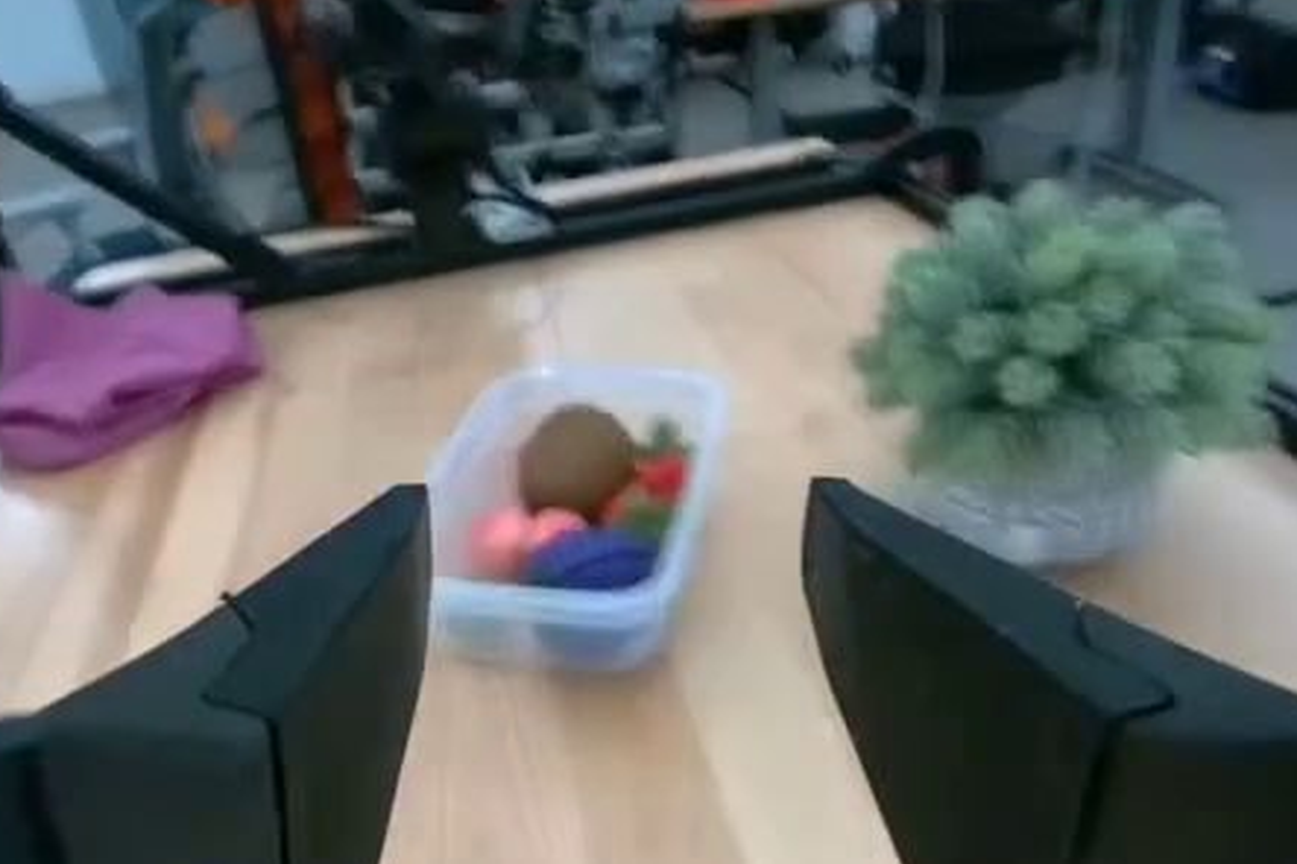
The brown kiwi at 581,446 is roughly 5.3 centimeters across.
